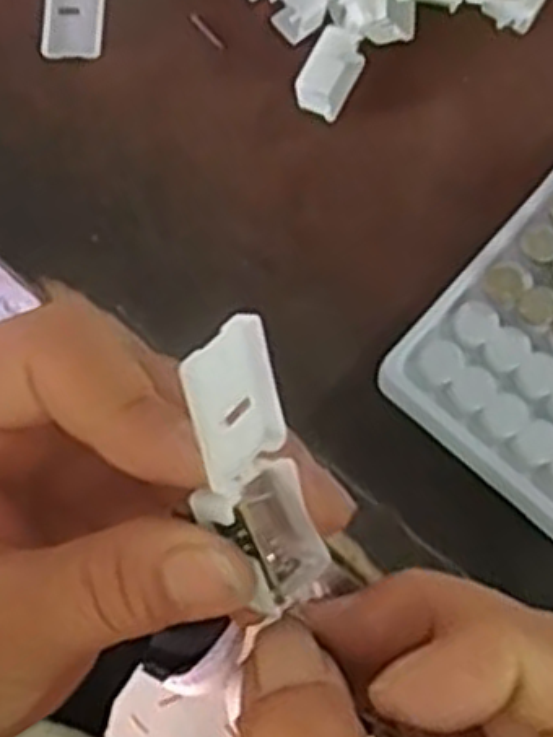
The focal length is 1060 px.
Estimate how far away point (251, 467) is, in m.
0.185
